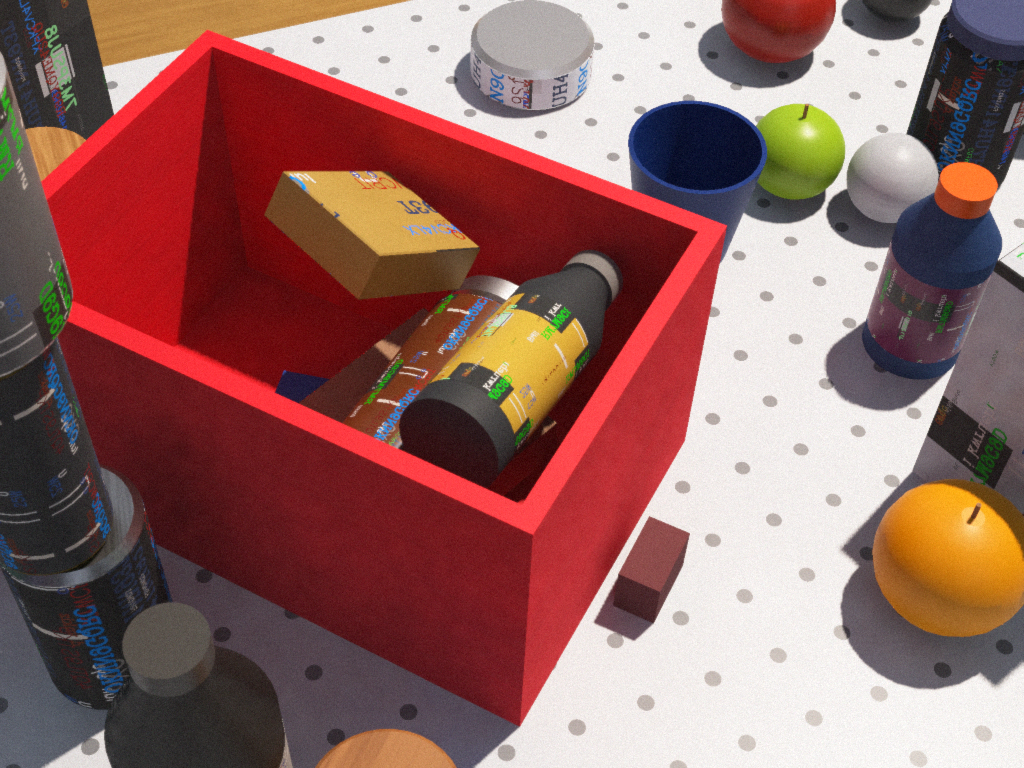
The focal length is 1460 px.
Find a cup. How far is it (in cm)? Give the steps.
Location: (698, 160)
Endpoints: (628, 143), (750, 196)
Size in the image = sqrt((750 - 628)^2 + (196 - 143)^2) = 133 px
True size: about 8.0 cm
Depth = focal length * true size / size in the image = 1460 * 8.0 / 133 = 87.8 cm
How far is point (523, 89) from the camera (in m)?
0.984
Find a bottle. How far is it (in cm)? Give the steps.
Location: (512, 371)
Endpoints: (478, 330), (560, 397)
Size in the image = sqrt((560 - 478)^2 + (397 - 330)^2) = 106 px
True size: about 4.8 cm
Depth = focal length * true size / size in the image = 1460 * 4.8 / 106 = 66.1 cm
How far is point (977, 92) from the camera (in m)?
0.888
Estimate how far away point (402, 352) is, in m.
0.712
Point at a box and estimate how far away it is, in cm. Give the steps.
Location: (371, 233)
Endpoints: (295, 171), (439, 290)
Size in the image = sqrt((439 - 295)^2 + (290 - 171)^2) = 187 px
True size: about 9.1 cm
Depth = focal length * true size / size in the image = 1460 * 9.1 / 187 = 71.0 cm
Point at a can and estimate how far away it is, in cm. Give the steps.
Location: (531, 55)
Endpoints: (471, 55), (593, 55)
Size in the image = 593 - 471 = 122 px
True size: about 8.3 cm
Depth = focal length * true size / size in the image = 1460 * 8.3 / 122 = 99.3 cm
